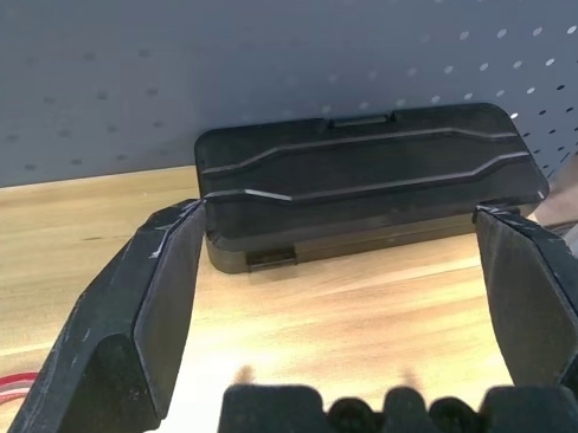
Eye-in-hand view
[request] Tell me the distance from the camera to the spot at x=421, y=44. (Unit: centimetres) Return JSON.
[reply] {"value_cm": 24.6}
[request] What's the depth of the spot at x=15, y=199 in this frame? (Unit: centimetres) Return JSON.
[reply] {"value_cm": 27.5}
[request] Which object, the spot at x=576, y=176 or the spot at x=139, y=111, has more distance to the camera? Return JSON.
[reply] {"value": "spot at x=576, y=176"}
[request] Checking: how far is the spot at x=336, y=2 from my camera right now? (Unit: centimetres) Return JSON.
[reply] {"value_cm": 21.4}
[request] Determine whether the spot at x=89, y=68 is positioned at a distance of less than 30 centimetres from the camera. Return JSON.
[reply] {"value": true}
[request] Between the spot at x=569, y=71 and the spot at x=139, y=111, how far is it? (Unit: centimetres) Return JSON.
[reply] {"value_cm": 26.7}
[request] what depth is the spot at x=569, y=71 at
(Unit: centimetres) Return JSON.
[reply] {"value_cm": 29.2}
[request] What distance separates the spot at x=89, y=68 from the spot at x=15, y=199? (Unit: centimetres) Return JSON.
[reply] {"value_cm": 10.8}
